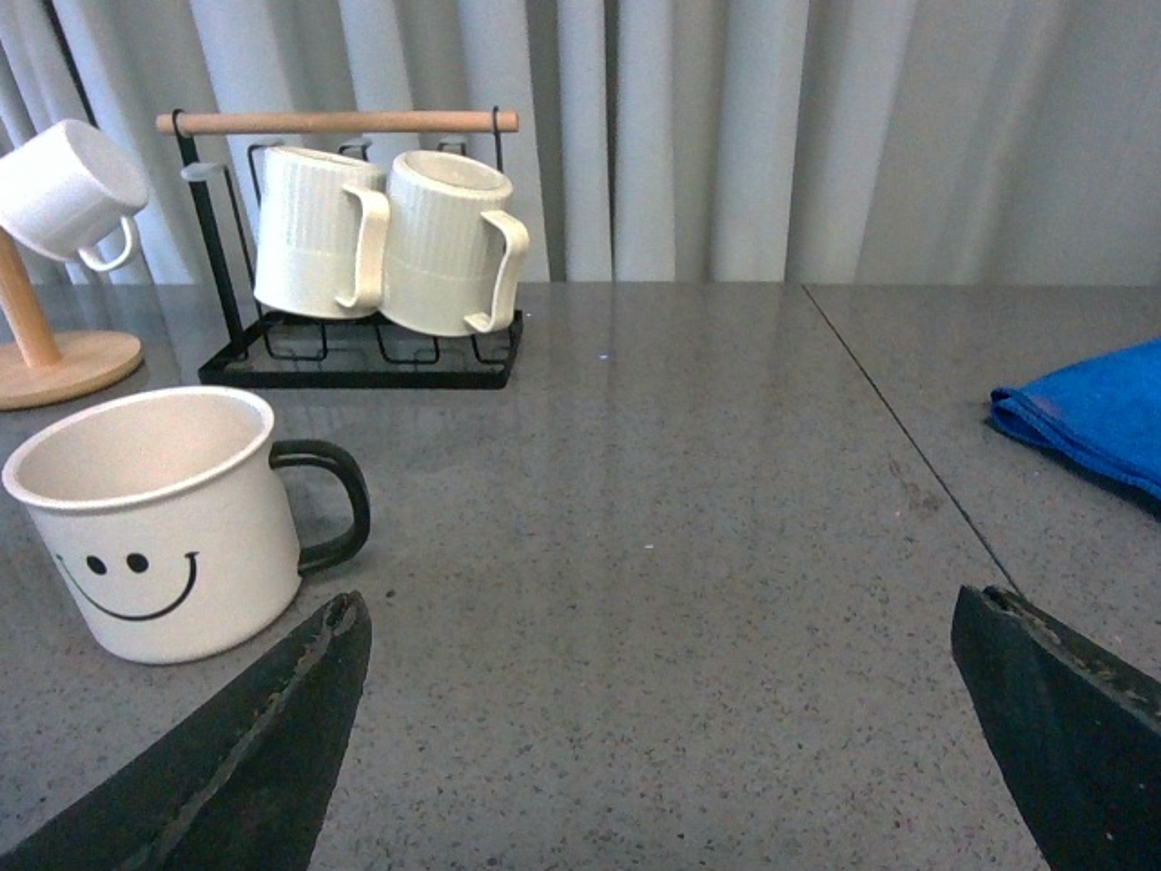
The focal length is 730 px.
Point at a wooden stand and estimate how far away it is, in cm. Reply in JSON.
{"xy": [46, 371], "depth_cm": 52.9}
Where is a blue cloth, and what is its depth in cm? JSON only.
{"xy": [1094, 409], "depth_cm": 42.4}
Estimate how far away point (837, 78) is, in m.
0.642
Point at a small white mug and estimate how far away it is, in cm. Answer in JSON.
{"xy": [323, 204], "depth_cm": 44.0}
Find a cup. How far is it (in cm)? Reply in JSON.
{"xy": [155, 499], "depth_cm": 24.7}
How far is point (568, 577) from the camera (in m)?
0.338
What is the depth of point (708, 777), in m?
0.249
